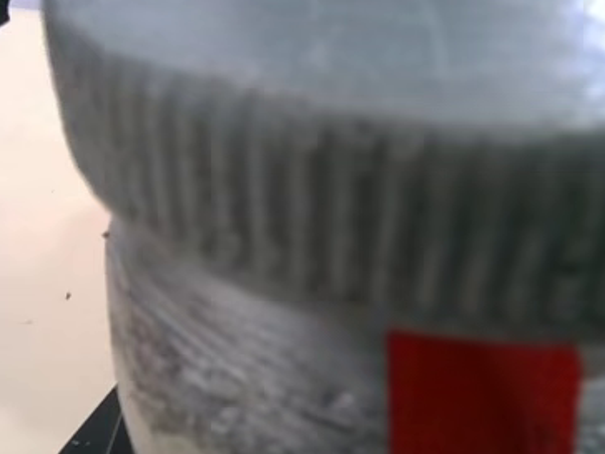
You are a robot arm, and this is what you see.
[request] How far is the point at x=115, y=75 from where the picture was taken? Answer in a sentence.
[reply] The distance from the camera to the point at x=115, y=75 is 51mm.
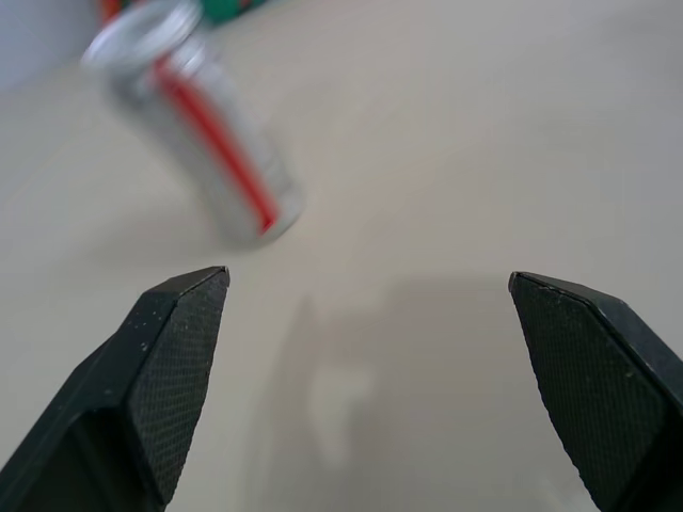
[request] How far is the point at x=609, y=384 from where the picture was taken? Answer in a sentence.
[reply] The distance from the camera to the point at x=609, y=384 is 66mm.
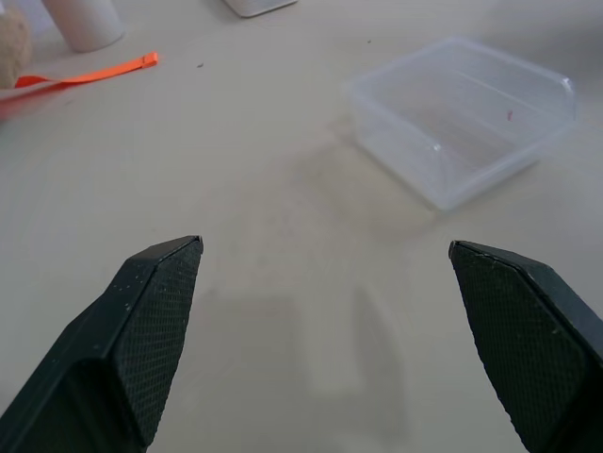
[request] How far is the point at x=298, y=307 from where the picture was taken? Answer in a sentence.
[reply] The distance from the camera to the point at x=298, y=307 is 200mm.
